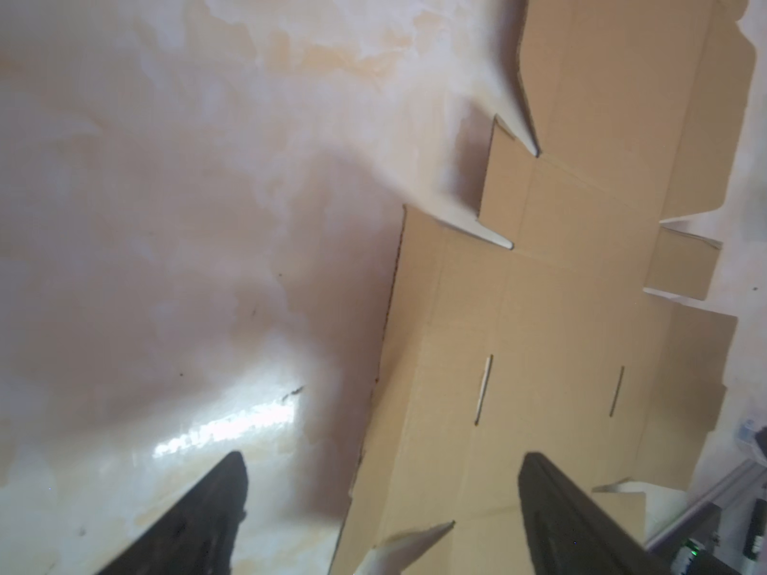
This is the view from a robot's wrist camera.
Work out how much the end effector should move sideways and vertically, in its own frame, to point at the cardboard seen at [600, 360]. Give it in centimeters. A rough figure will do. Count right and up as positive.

[16, -6]

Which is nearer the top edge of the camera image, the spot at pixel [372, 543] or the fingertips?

the fingertips

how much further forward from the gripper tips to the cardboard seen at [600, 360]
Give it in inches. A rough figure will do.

5

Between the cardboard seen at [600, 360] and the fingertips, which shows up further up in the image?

the cardboard seen at [600, 360]

